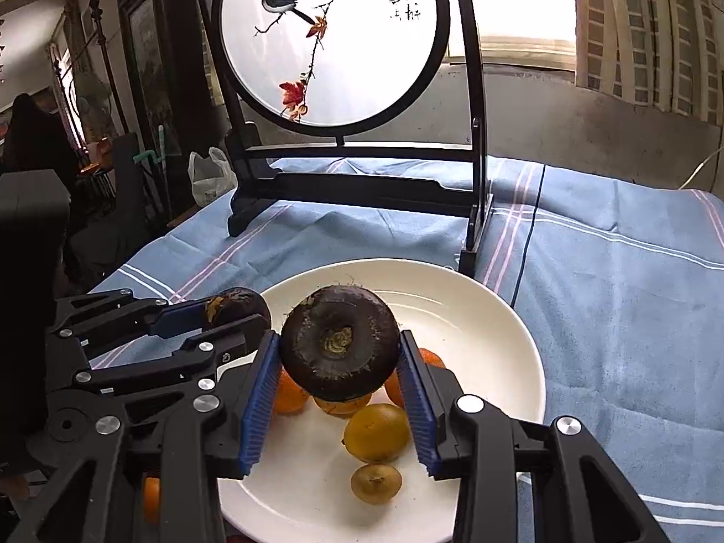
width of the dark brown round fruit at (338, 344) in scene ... 1.6in
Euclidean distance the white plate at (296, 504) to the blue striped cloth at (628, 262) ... 15.4in
